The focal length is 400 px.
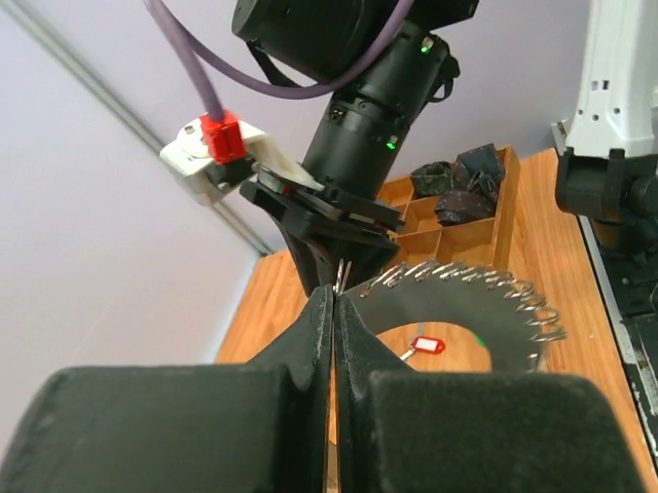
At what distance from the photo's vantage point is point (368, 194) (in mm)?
260

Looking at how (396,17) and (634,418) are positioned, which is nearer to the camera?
(396,17)

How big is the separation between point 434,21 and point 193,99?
685mm

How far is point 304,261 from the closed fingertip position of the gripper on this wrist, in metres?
0.165

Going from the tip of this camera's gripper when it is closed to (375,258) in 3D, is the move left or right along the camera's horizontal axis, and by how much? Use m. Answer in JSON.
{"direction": "right", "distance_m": 0.030}

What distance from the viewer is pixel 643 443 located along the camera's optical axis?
35.2 centimetres

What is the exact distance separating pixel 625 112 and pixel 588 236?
0.654ft

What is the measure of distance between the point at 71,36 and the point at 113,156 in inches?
9.19

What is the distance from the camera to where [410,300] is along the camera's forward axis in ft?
0.504

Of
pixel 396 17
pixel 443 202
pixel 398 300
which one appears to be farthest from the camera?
pixel 443 202

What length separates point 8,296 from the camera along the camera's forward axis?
608 millimetres

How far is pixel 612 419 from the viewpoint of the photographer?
32 millimetres

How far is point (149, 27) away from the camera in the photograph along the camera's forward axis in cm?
72.4

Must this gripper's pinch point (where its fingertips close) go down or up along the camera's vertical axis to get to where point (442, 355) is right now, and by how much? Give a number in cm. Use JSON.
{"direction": "down", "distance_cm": 12.2}

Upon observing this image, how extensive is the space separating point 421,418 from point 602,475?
0.045 ft

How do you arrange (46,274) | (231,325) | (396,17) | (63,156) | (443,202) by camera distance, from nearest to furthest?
(396,17), (443,202), (46,274), (63,156), (231,325)

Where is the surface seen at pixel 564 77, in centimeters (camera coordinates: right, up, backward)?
(37.4, 28.2, -64.7)

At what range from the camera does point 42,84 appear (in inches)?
29.02

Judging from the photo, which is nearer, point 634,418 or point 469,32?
point 634,418

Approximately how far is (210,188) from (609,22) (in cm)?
39.7

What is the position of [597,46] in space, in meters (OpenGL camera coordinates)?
(0.248, 0.193, -0.375)

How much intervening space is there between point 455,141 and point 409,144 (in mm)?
87

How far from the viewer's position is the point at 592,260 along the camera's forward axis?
49.8 cm

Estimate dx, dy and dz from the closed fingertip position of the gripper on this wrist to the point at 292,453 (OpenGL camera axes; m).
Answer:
(-0.004, -0.005, 0.102)

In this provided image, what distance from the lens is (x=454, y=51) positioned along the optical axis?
2.131ft

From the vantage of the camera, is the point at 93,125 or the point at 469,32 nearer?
the point at 469,32

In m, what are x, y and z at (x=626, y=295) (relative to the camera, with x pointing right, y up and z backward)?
(0.322, -0.050, -0.438)
